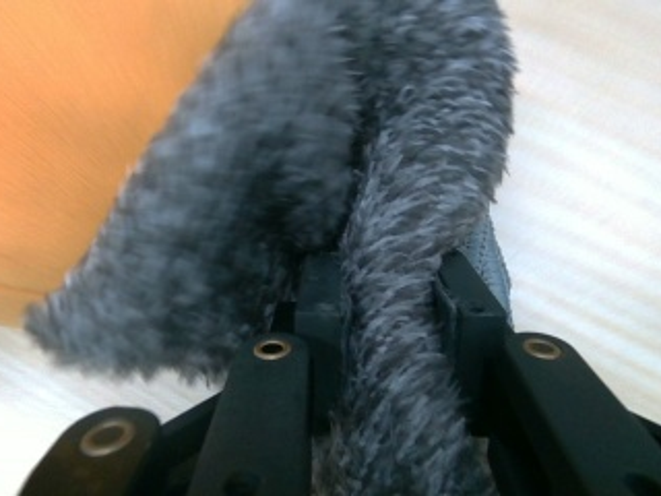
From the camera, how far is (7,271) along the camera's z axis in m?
0.149

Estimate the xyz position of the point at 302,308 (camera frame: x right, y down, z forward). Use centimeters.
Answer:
(-0.5, 1.1, 7.8)

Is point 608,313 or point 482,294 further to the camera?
point 608,313

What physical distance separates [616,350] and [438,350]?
10.5 cm

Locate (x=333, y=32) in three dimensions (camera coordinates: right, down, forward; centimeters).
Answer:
(0.1, -4.2, 8.7)

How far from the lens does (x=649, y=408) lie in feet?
0.471

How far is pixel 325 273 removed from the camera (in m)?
0.091

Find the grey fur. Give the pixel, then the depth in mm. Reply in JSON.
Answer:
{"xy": [391, 133], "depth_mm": 94}

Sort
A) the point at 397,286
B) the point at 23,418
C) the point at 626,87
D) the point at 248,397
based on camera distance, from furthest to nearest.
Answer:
the point at 626,87 → the point at 23,418 → the point at 397,286 → the point at 248,397

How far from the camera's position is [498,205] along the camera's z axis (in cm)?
16.2

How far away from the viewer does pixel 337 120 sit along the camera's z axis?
0.093 metres

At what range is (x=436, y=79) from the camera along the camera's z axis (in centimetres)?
9.3

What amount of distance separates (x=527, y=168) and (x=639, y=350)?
7.4 centimetres

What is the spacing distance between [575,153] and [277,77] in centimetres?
13.4

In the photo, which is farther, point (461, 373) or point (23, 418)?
point (23, 418)

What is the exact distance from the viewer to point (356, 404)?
0.080m

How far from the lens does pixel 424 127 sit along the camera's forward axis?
9.2 centimetres
